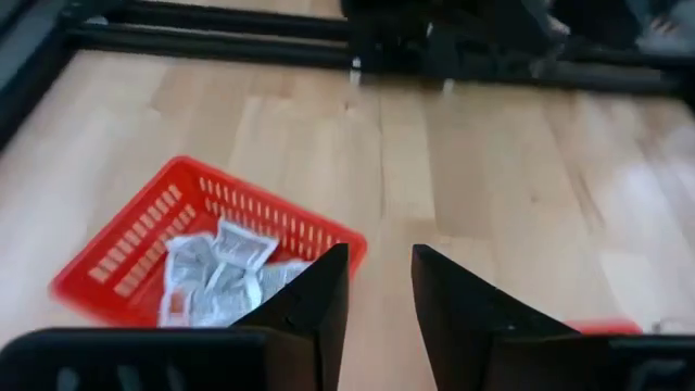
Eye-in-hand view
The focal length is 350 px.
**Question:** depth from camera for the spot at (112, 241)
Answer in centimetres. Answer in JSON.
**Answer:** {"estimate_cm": 22.2}

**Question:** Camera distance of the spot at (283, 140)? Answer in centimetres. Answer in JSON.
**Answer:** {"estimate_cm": 34.9}

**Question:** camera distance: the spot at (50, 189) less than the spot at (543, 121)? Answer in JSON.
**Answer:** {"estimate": true}

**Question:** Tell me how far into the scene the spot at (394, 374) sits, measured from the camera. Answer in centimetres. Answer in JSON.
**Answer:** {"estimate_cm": 24.1}

